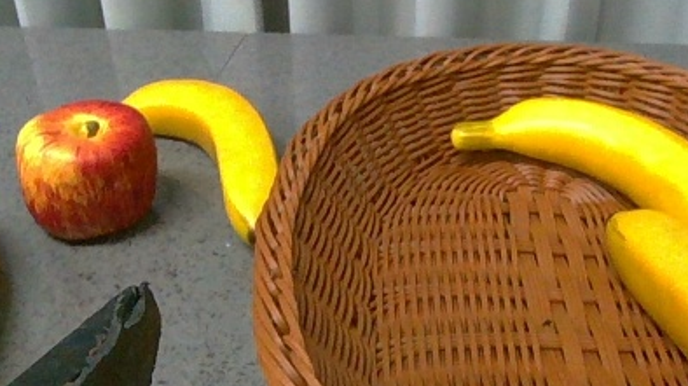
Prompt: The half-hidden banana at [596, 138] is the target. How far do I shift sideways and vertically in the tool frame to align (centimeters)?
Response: 11.7 cm right, then 11.6 cm down

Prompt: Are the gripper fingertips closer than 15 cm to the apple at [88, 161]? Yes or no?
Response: No

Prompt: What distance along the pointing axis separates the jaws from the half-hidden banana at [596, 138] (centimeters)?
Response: 25.1 cm

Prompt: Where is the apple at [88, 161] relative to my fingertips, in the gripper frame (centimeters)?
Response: 14.4 cm left, then 10.9 cm down, then 21.4 cm forward

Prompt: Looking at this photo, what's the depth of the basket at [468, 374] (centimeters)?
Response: 7.9 cm

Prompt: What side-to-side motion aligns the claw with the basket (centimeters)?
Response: 0.4 cm right

